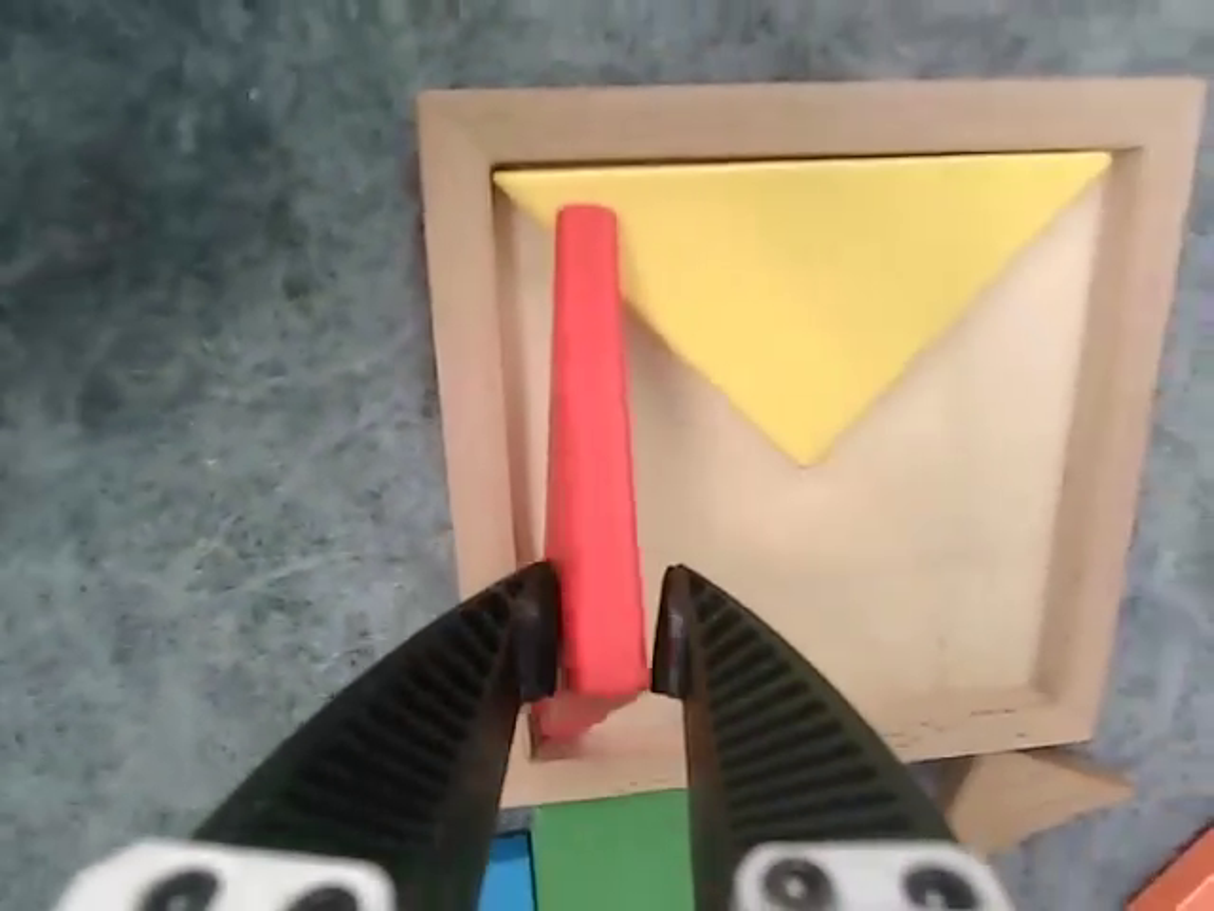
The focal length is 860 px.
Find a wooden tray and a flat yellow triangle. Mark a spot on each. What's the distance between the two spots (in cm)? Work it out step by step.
Wooden tray: pixel (465, 380), depth ≈ 13.8 cm
Flat yellow triangle: pixel (816, 266), depth ≈ 14.3 cm
Gap across the image ≈ 6.1 cm
Depth gap = 14.3 − 13.8 = 0.5 cm
Straight-line distance = √(gap across the image² + depth gap²) = √(6.1² + 0.5²) = 6.1 cm
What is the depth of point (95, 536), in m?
0.14
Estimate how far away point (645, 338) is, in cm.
14.7
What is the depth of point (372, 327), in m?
0.14
